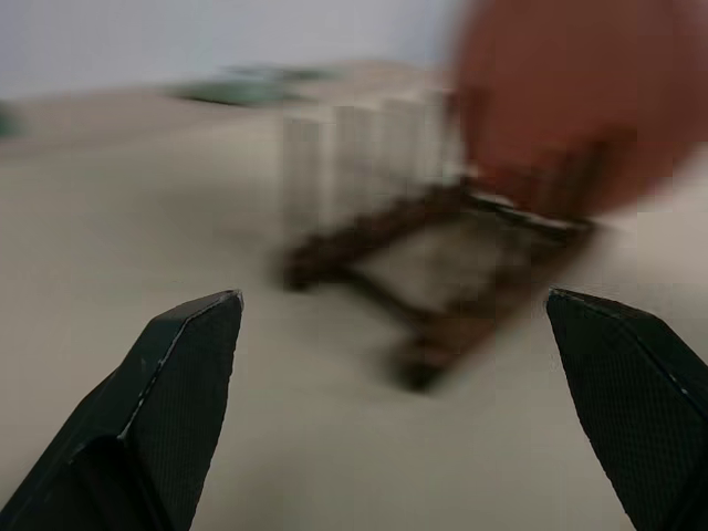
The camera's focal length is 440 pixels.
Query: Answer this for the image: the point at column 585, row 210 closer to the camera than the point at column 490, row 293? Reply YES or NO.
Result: NO
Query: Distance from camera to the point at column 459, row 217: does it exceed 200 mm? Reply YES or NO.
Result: YES
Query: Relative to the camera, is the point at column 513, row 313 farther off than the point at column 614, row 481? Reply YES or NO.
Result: YES
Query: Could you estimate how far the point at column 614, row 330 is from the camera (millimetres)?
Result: 77
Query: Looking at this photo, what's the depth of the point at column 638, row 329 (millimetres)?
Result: 73
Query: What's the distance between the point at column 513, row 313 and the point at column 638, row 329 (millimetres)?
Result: 156
